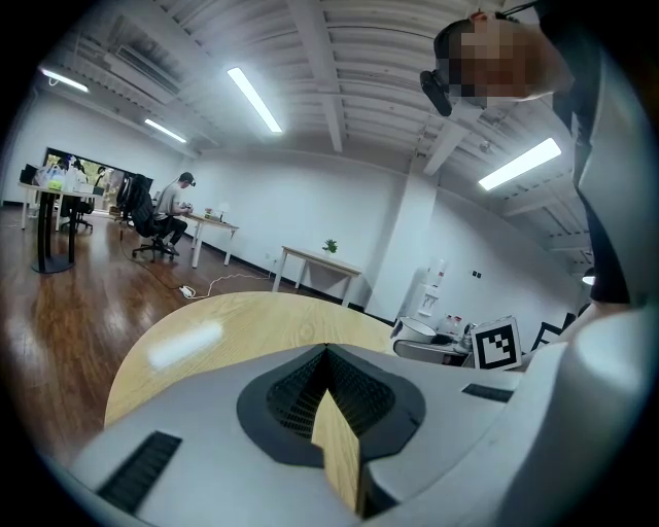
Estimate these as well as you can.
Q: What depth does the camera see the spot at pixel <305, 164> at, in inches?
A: ~113.7in
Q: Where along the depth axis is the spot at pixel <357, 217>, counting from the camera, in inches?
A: ~108.7in
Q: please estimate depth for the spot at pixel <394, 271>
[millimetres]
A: ~2540mm
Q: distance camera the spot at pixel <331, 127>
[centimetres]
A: ~201.8cm
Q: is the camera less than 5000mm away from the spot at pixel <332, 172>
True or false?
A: true
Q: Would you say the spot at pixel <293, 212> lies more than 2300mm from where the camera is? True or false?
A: true
